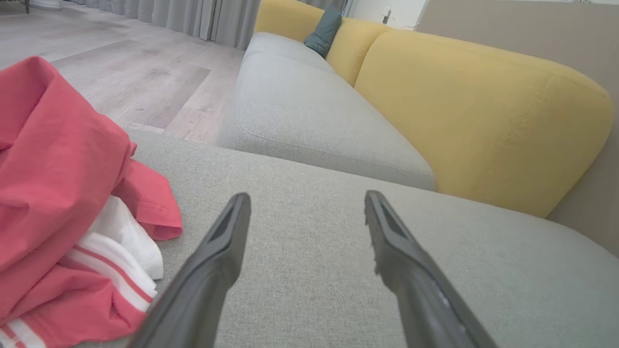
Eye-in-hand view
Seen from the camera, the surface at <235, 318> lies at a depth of 216 mm.
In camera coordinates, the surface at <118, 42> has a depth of 2186 mm.
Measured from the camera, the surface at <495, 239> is 436 mm away.
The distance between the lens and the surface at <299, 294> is 250 mm.
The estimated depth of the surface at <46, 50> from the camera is 1584 mm.
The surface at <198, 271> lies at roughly 72 mm from the camera.
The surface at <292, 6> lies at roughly 2540 mm from the camera.
